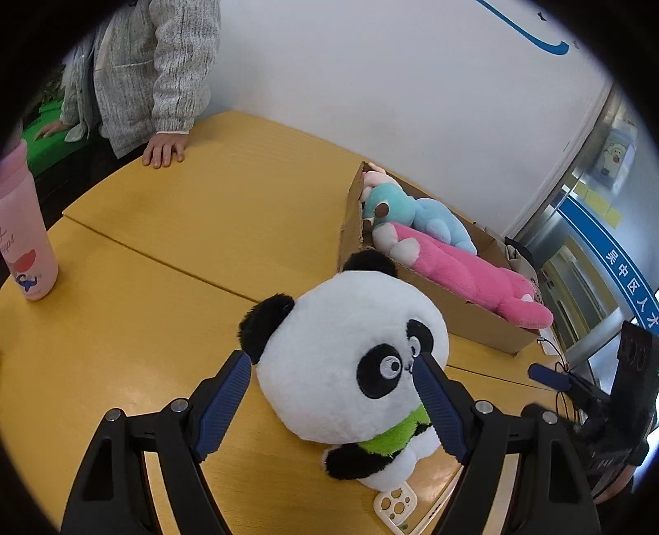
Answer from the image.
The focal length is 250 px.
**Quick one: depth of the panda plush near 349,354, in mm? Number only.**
145

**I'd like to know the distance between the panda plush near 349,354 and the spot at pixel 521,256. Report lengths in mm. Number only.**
1008

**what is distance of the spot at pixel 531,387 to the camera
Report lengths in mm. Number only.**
369

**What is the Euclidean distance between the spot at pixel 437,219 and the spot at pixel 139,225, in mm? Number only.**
462

